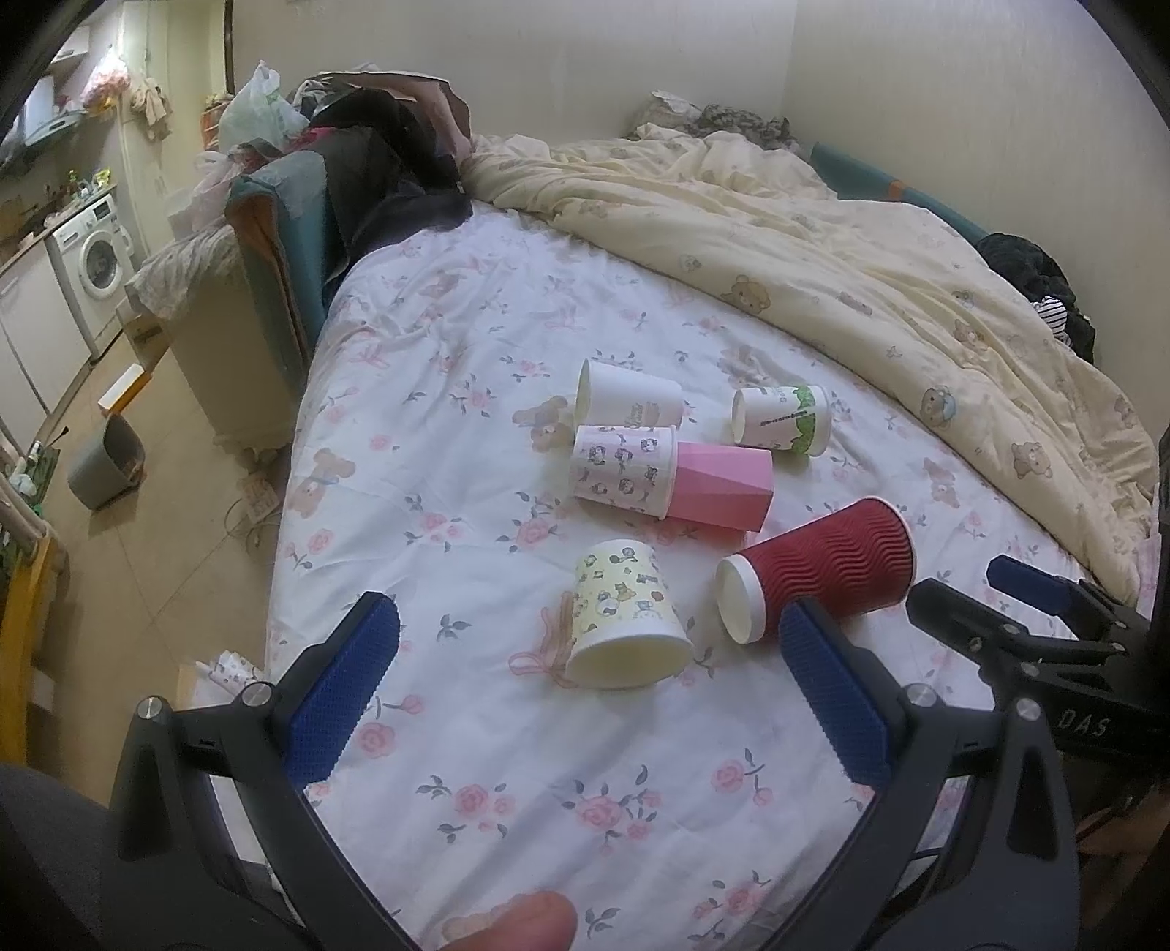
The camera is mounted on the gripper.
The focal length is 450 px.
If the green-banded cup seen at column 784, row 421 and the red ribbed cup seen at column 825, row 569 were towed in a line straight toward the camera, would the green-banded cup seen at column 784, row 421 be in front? no
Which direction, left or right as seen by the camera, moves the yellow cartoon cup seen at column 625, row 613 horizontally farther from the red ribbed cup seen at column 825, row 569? left
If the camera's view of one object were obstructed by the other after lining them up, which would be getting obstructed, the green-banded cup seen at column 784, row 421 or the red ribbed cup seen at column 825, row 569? the green-banded cup
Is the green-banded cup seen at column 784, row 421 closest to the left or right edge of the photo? right
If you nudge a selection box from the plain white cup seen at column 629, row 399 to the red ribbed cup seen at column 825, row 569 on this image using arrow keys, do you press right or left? right
